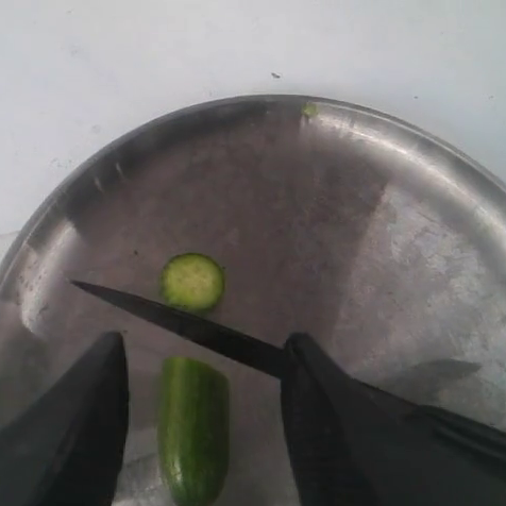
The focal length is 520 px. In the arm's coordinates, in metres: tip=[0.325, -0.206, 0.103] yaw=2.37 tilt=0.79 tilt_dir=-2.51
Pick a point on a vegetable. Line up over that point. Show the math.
Vegetable: at (194, 425)
Where the gripper would land: (173, 400)
Gap right in the picture ≈ 0.008 m
Gap up in the picture ≈ -0.008 m
Picture right, in the arm's axes = (cos(yaw), sin(yaw)) = (cos(2.37), sin(2.37)) = (-0.717, 0.697)
Picture up, in the arm's axes = (-sin(yaw), cos(yaw)) = (-0.697, -0.717)
Move = gap right × picture right + gap up × picture up = 0.008 × (-0.717, 0.697) + (-0.008) × (-0.697, -0.717) = (0.000, 0.011) m
New position = tip + move = (0.325, -0.206) + (0.000, 0.011) = (0.325, -0.195) m
Distance to move = √(0.000² + 0.011²) = 0.011 m
Lined up to begin with (within 0.02 m)? 0.011 < 0.02, so yes
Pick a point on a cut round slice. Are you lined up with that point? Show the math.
Cut round slice: at (194, 280)
Where the gripper would land: (173, 400)
Gap right in the picture ≈ 0.008 m
Gap up in the picture ≈ 0.044 m
Picture right, in the arm's axes = (cos(yaw), sin(yaw)) = (cos(2.37), sin(2.37)) = (-0.717, 0.697)
Picture up, in the arm's axes = (-sin(yaw), cos(yaw)) = (-0.697, -0.717)
Move = gap right × picture right + gap up × picture up = 0.008 × (-0.717, 0.697) + 0.044 × (-0.697, -0.717) = (-0.036, -0.026) m
New position = tip + move = (0.325, -0.206) + (-0.036, -0.026) = (0.289, -0.232) m
Distance to move = √((-0.036)² + (-0.026)²) = 0.044 m
Lined up (within 0.02 m)? 0.044 ≥ 0.02, so no
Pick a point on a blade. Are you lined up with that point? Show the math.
Blade: at (180, 322)
Where the gripper would land: (173, 400)
Gap right in the picture ≈ 0.005 m
Gap up in the picture ≈ 0.031 m
Picture right, in the arm's axes = (cos(yaw), sin(yaw)) = (cos(2.37), sin(2.37)) = (-0.717, 0.697)
Picture up, in the arm's axes = (-sin(yaw), cos(yaw)) = (-0.697, -0.717)
Move = gap right × picture right + gap up × picture up = 0.005 × (-0.717, 0.697) + 0.031 × (-0.697, -0.717) = (-0.025, -0.019) m
New position = tip + move = (0.325, -0.206) + (-0.025, -0.019) = (0.300, -0.225) m
Distance to move = √((-0.025)² + (-0.019)²) = 0.031 m
Lined up (within 0.02 m)? 0.031 ≥ 0.02, so no
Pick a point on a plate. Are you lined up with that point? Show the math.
Plate: at (435, 246)
Where the gripper would land: (173, 400)
Gap right in the picture ≈ 0.121 m
Gap up in the picture ≈ 0.072 m
Picture right, in the arm's axes = (cos(yaw), sin(yaw)) = (cos(2.37), sin(2.37)) = (-0.717, 0.697)
Picture up, in the arm's axes = (-sin(yaw), cos(yaw)) = (-0.697, -0.717)
Move = gap right × picture right + gap up × picture up = 0.121 × (-0.717, 0.697) + 0.072 × (-0.697, -0.717) = (-0.137, 0.033) m
New position = tip + move = (0.325, -0.206) + (-0.137, 0.033) = (0.188, -0.173) m
Distance to move = √((-0.137)² + 0.033²) = 0.141 m
Lined up (within 0.02 m)? 0.141 ≥ 0.02, so no
